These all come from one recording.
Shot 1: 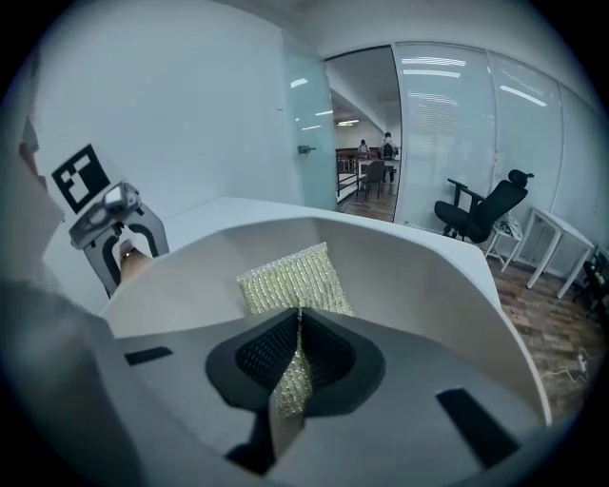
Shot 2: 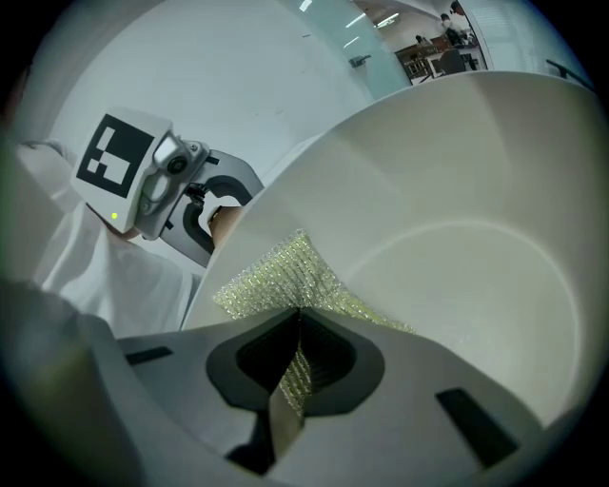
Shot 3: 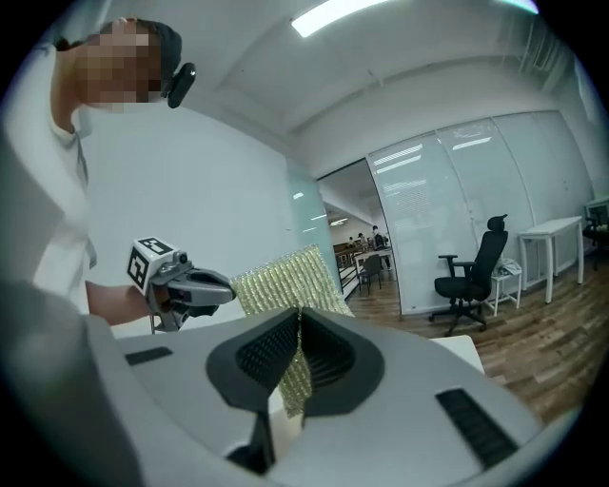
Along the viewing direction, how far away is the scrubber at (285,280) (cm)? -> 12.3 centimetres
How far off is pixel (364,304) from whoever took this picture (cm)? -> 238.4 centimetres
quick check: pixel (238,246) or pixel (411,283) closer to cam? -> pixel (238,246)
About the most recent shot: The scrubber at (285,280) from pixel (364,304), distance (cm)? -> 281.4 centimetres
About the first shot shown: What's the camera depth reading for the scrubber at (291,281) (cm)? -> 12.2 centimetres
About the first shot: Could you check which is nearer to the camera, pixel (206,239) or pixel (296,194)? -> pixel (206,239)
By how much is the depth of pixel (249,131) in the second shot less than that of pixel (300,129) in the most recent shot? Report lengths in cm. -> 183.0 centimetres
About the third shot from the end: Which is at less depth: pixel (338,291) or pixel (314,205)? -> pixel (338,291)
